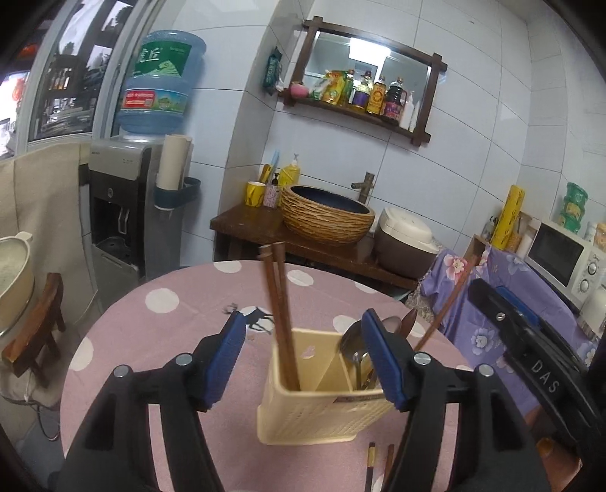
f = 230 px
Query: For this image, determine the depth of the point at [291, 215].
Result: It's 82.6 cm away.
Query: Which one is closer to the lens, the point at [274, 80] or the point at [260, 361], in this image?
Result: It's the point at [260, 361].
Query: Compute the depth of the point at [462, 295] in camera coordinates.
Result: The depth is 71.1 cm.
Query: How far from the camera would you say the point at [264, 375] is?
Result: Looks like 30.9 cm.
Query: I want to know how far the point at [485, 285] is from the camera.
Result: I'd say 12.0 cm.
